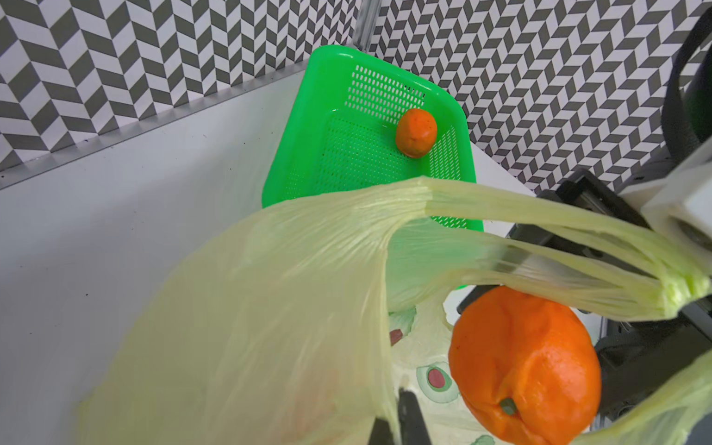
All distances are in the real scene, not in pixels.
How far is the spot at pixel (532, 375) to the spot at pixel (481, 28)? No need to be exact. 63 cm
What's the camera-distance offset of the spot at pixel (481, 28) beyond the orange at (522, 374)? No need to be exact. 45 cm
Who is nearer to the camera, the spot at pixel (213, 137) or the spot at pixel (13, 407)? the spot at pixel (13, 407)
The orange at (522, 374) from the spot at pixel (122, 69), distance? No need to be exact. 49 cm
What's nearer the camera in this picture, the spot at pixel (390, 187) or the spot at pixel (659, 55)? the spot at pixel (390, 187)
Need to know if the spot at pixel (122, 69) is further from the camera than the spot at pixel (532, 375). yes
